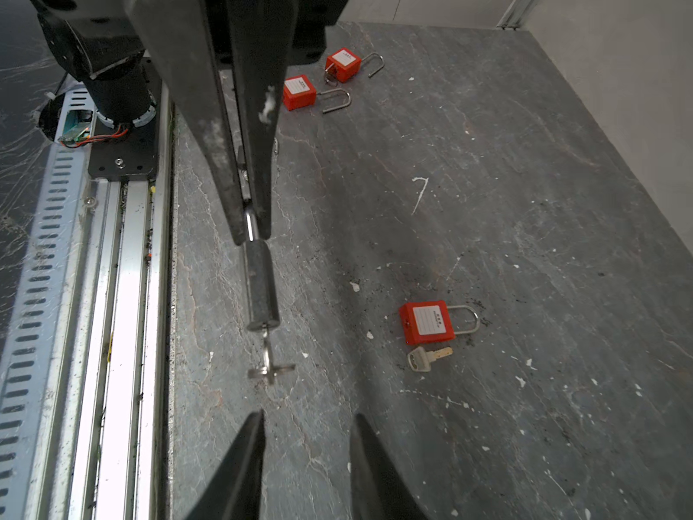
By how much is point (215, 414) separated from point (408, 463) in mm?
180

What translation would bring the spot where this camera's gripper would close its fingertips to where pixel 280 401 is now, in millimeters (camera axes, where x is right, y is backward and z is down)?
(-48, -173, 73)

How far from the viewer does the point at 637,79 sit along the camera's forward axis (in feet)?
1.779

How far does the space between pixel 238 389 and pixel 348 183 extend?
0.265m

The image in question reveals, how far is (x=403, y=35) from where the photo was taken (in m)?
0.569

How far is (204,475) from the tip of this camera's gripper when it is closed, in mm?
207

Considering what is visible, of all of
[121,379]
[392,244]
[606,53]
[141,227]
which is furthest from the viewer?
[606,53]

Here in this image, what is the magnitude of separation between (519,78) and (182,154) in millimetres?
609

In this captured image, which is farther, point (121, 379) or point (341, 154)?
point (341, 154)

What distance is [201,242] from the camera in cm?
30.6

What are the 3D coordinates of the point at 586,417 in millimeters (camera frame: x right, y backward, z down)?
(247, -344, 154)

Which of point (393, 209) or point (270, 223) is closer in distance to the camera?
point (270, 223)

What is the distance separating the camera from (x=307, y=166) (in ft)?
1.267

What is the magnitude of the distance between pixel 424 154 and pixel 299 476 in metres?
0.406

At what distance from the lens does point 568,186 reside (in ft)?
1.614

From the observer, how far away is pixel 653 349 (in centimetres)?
40.4

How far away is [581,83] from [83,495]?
35.01 inches

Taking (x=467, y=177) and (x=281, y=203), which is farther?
(x=467, y=177)

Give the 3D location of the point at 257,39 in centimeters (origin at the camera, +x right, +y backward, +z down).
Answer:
(-2.9, -8.9, -6.5)

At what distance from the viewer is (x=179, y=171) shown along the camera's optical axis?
1.092 feet

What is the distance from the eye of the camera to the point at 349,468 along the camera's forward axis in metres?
0.261

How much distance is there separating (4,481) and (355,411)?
0.283m

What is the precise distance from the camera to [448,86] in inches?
20.98

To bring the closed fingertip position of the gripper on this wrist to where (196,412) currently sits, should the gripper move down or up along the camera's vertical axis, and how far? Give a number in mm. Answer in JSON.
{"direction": "down", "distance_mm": 77}

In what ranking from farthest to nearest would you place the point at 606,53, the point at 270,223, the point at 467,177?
the point at 606,53, the point at 467,177, the point at 270,223

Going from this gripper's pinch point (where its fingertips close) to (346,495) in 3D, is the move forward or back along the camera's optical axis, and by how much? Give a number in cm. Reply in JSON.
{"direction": "forward", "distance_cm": 15.9}

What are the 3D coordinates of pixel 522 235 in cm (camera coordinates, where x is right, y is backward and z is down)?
(23.2, -42.9, -3.1)
